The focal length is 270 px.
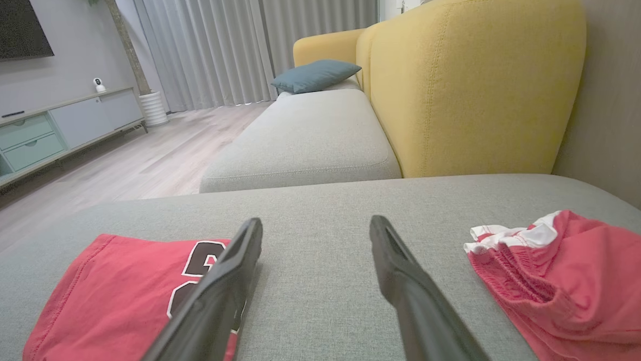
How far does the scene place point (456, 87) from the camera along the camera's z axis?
1.749ft

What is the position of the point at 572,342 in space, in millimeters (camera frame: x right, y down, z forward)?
(193, 123, 190)

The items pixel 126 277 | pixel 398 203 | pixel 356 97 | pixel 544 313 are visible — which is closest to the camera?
pixel 544 313

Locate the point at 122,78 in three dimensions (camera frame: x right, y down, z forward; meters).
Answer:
(-2.324, -1.206, 3.123)

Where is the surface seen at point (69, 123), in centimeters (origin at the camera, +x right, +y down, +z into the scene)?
(-204.6, -47.4, 210.6)

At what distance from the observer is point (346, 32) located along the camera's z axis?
2759 mm

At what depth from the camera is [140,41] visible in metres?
3.564

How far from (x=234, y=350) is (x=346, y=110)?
99.8cm

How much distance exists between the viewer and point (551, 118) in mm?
543

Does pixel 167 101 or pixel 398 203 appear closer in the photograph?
pixel 398 203

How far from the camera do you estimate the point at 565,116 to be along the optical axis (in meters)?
0.544

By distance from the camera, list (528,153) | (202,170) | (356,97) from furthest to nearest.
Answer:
(202,170), (356,97), (528,153)

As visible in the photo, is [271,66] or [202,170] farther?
[271,66]

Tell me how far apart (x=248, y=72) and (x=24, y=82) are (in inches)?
90.96

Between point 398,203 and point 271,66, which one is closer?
point 398,203

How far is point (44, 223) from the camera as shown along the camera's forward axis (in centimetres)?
134.9

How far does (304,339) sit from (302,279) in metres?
0.069

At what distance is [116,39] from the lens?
309.0cm

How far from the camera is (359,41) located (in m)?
2.343

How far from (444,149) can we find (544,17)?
27.3cm

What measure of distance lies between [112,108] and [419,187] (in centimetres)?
310.5

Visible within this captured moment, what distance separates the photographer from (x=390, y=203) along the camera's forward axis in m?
0.422

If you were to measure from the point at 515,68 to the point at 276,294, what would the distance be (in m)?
0.567
